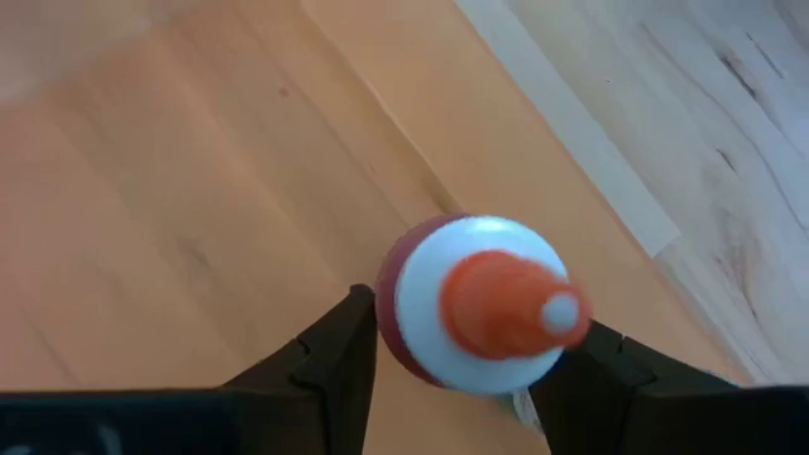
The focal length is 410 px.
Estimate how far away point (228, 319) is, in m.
0.15
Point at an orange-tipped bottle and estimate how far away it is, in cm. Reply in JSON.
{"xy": [487, 303], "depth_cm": 6.2}
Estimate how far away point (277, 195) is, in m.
0.15
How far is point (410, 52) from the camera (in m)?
0.17
